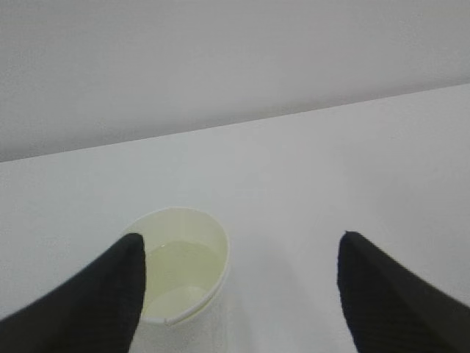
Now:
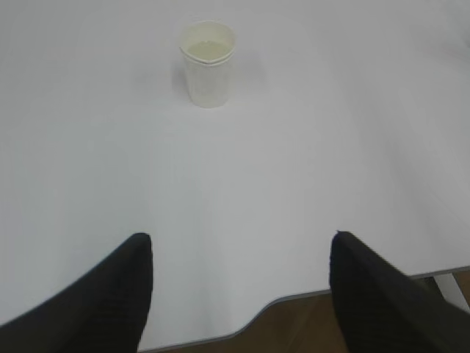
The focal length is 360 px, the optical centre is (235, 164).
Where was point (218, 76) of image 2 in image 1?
[198, 336]
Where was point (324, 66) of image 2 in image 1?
[397, 241]
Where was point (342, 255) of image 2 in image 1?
on the gripper
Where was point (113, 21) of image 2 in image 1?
[28, 212]
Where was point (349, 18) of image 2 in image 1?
[396, 153]
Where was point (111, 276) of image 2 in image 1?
on the gripper
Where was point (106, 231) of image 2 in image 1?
out of view
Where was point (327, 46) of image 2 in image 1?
[385, 202]
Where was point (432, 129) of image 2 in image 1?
out of view
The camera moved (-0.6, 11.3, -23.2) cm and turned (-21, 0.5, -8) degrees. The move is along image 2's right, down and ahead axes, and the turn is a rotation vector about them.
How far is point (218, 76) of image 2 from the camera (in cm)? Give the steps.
In image 1: (198, 336)
Lens distortion: small
With the camera's turn undone = (198, 336) rotated by (21, -0.5, 8) degrees = (186, 187)
Disparity in y = 187 - 76 = 111 px
Pixels from centre = 187 - 164 = 23 px
Depth = (focal length * move down - pixels from centre * move ahead) / disparity = (360 * 11.3 - 23 * (-23.2)) / 111 = (4068 - (-533.6)) / 111 = 4601.6 / 111 = 41.5 cm
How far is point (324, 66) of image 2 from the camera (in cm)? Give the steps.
In image 1: (397, 241)
Lens distortion: small
With the camera's turn undone = (397, 241) rotated by (21, -0.5, 8) degrees = (387, 129)
Disparity in x = 387 - 324 = 63 px
Pixels from centre = 387 - 235 = 152 px
Depth = (focal length * move right - pixels from centre * move ahead) / disparity = (360 * (-0.6) - 152 * (-23.2)) / 63 = (-216 - (-3526.4)) / 63 = 3310.4 / 63 = 52.5 cm
